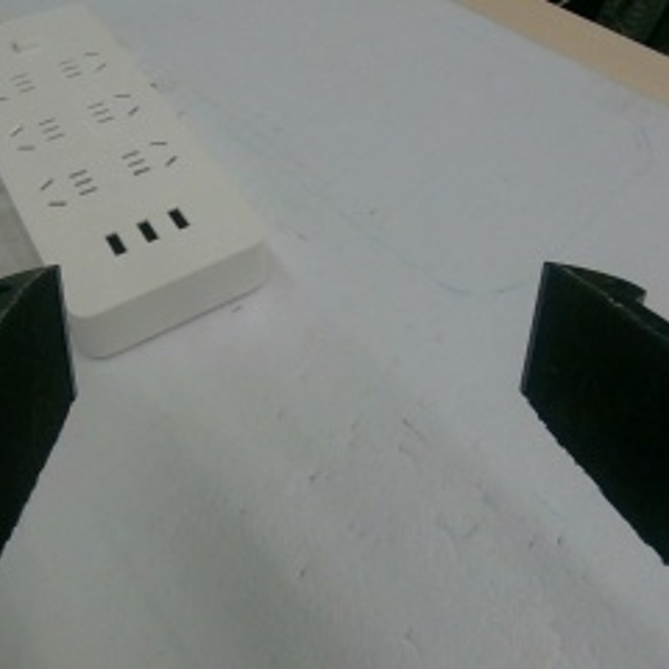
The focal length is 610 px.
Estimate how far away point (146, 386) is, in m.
0.240
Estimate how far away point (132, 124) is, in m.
0.286
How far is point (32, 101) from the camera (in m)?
0.296
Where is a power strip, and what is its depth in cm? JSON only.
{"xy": [137, 216], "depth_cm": 25.2}
